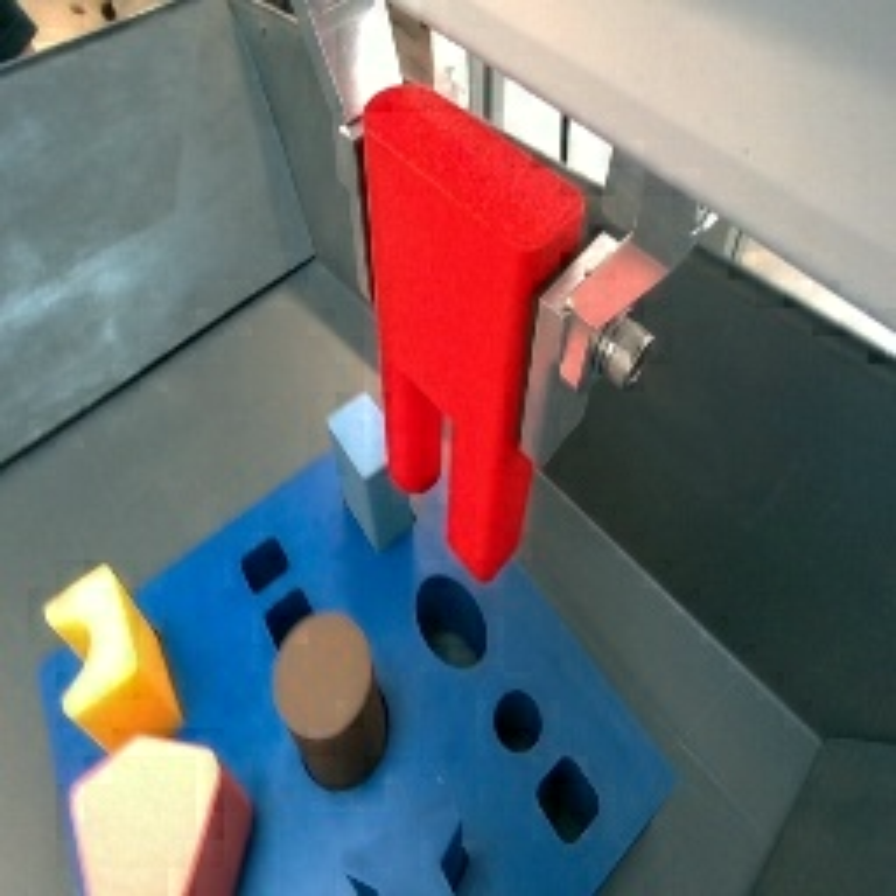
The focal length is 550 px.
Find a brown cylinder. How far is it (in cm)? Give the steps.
Pixel: (327, 694)
Opposite edges: (282, 714), (377, 688)
Apparent span = √((377 - 282)² + (714 - 688)²) = 98 px
Actual span ≈ 3.8 cm
Depth = focal length · actual span / apparent span = 550 · 3.8 / 98 = 21.3 cm
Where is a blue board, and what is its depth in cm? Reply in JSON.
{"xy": [547, 789], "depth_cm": 26.2}
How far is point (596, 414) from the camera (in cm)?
34.8
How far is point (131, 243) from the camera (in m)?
0.467
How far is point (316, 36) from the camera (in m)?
0.123
